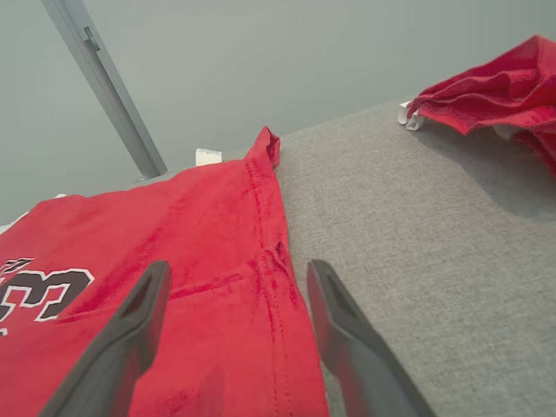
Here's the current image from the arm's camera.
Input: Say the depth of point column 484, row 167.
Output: approximately 8.8 inches
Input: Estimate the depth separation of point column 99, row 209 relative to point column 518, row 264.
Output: approximately 4.8 inches
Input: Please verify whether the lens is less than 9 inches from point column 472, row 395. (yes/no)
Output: yes
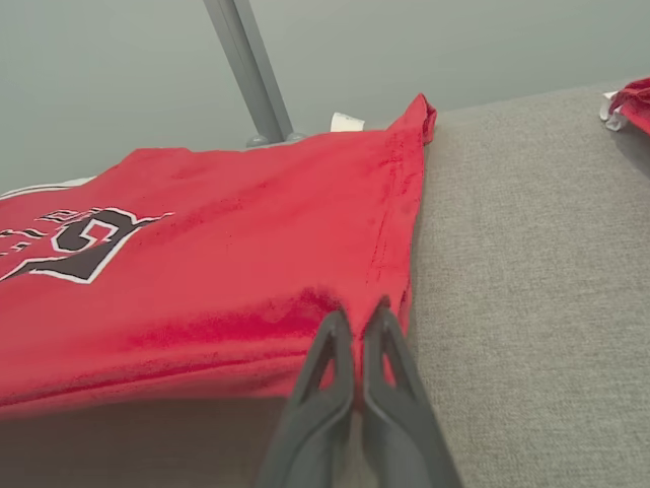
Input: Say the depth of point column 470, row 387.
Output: approximately 7.2 inches
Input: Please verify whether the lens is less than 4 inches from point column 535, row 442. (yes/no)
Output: no
